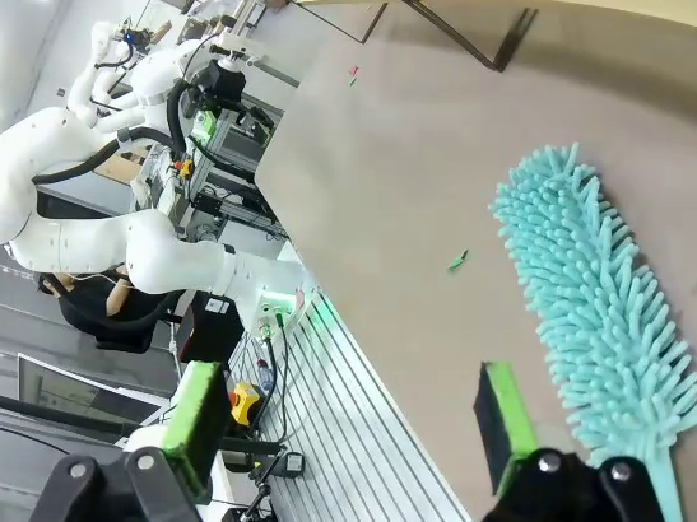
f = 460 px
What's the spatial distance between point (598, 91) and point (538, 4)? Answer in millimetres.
Around 159 mm.
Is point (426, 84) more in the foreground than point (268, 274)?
Yep.
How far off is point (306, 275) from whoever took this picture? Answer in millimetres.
Around 1037 mm.
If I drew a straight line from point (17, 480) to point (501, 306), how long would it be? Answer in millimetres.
Around 3182 mm.
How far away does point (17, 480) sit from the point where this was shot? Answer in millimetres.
Around 2167 mm.
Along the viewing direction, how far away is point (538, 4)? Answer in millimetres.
Around 279 mm.
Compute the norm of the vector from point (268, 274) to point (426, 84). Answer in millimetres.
Around 550 mm.
